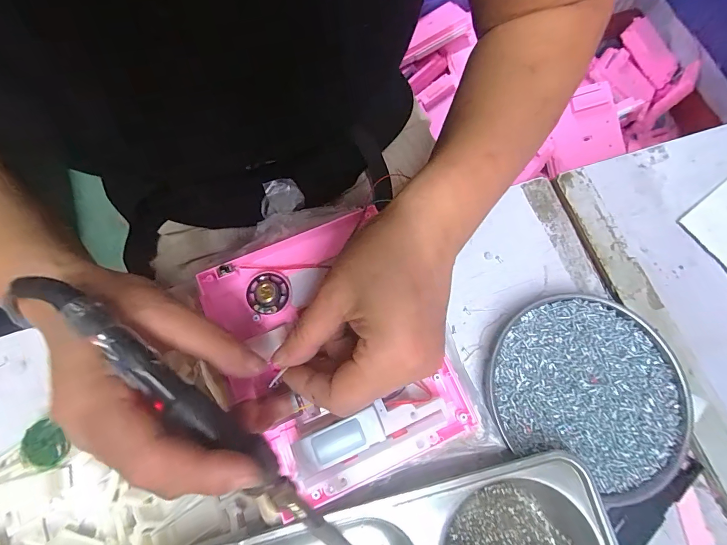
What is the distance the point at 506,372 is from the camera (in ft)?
0.894

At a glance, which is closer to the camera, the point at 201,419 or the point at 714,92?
the point at 201,419

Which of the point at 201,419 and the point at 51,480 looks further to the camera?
the point at 51,480

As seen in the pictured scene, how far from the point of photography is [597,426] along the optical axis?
0.263 meters

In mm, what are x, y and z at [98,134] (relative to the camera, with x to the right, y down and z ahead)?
(-263, -137, 369)

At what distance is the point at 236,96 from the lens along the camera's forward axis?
41.2 cm

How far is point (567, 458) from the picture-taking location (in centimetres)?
23.4

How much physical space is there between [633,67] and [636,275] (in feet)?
2.937

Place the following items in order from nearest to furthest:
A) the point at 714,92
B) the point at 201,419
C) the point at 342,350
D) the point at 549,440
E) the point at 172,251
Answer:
the point at 201,419 < the point at 342,350 < the point at 549,440 < the point at 172,251 < the point at 714,92

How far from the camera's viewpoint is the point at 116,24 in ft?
1.158

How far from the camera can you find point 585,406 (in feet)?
0.875

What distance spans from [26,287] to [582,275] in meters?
0.359

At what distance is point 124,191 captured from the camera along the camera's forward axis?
0.389m

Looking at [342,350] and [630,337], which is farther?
[630,337]

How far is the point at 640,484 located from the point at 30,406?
1.391 feet

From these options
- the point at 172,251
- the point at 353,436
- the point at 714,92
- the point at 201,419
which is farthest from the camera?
the point at 714,92

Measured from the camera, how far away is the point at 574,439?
0.260m

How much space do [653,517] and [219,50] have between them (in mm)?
542

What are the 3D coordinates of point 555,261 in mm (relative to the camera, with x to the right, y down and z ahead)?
(161, -9, 312)

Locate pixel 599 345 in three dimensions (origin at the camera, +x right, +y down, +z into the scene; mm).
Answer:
(174, 53, 274)

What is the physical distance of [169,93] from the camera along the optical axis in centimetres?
39.3

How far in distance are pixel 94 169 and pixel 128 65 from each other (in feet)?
0.356

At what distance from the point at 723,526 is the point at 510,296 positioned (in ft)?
0.682
